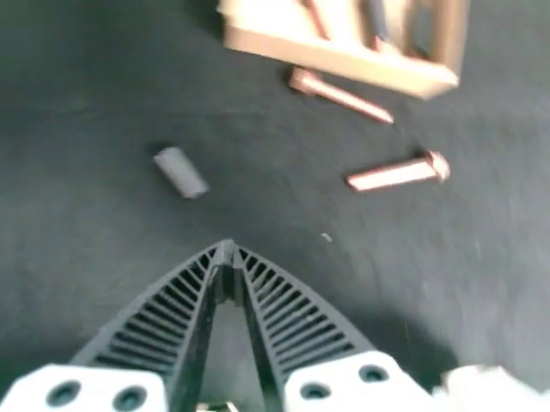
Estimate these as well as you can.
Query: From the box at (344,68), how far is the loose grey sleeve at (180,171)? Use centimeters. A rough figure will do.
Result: Close to 14 cm.
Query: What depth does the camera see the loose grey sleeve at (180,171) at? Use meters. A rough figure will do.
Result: It's about 0.27 m away.
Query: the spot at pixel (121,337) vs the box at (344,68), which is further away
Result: The box at (344,68) is farther.
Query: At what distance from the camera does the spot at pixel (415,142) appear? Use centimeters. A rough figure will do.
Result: That's 29 cm.
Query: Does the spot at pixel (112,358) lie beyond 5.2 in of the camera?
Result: No
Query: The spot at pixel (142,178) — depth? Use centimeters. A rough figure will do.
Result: Close to 27 cm.
